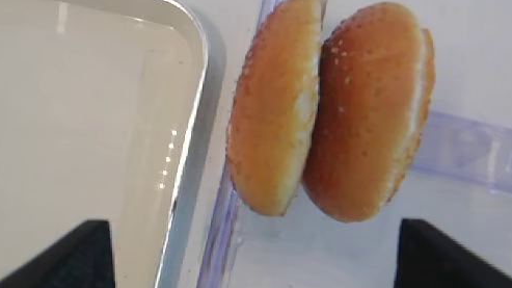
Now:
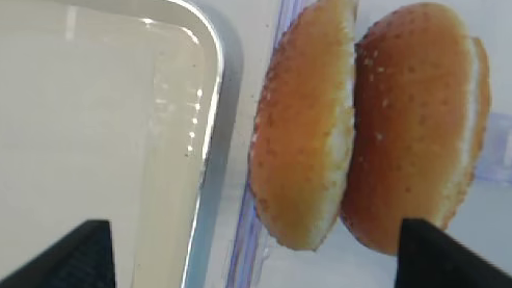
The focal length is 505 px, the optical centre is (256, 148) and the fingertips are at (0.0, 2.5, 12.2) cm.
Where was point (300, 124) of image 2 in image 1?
[272, 90]
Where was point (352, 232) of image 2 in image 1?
[317, 203]
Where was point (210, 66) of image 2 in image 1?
[195, 62]
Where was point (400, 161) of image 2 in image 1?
[358, 129]
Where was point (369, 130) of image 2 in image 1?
[333, 105]
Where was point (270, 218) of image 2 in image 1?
[243, 179]
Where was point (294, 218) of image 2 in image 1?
[264, 176]
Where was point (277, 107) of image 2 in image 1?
[253, 79]
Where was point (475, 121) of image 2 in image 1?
[421, 94]
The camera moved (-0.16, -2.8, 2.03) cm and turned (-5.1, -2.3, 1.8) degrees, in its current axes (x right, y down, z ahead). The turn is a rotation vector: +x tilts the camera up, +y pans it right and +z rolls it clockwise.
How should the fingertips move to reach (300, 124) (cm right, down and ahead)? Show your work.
Same point in image 1: (272, 90)
Lens distortion: small
With the camera's turn undone = (272, 90) rotated by (5.1, 2.3, -1.8) degrees = (290, 43)
Parallax in y = 43 - 124 = -81 px
Pixels from centre = 43 - 148 = -105 px
Depth = (focal length × move down - pixels from centre × move ahead) / parallax = (505 × (-2.8) - (-105) × 2.03) / (-81) = (-1414 - (-213.15)) / (-81) = -1200.85 / (-81) = 14.8 cm
Right of the camera = (x - centre x) × depth / focal length = (300 - 256) × 14.8 / 505 = 1.3 cm
Down from the camera = (y - centre y) × depth / focal length = (124 - 148) × 14.8 / 505 = -0.7 cm
Offset = (right, down, depth) - fingertips = (1.3, -0.7, 14.8) - (0.0, 2.5, 12.2) = (1.3, -3.2, 2.6) cm
Would closing now pinch that exact spot? no
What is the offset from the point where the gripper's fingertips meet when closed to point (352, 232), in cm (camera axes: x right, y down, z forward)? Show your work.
Same point in image 1: (317, 203)
Lens distortion: small
With the camera's turn undone = (317, 203) rotated by (5.1, 2.3, -1.8) degrees = (338, 156)
Parallax in y = 156 - 232 = -76 px
Pixels from centre = 156 - 148 = 8 px
Depth = (focal length × move down - pixels from centre × move ahead) / parallax = (505 × (-2.8) - 8 × 2.03) / (-76) = (-1414 - 16.24) / (-76) = -1430.24 / (-76) = 18.8 cm
Right of the camera = (x - centre x) × depth / focal length = (352 - 256) × 18.8 / 505 = 3.6 cm
Down from the camera = (y - centre y) × depth / focal length = (232 - 148) × 18.8 / 505 = 3.1 cm
Offset = (right, down, depth) - fingertips = (3.6, 3.1, 18.8) - (0.0, 2.5, 12.2) = (3.6, 0.6, 6.6) cm
Would closing now pinch that exact spot? no
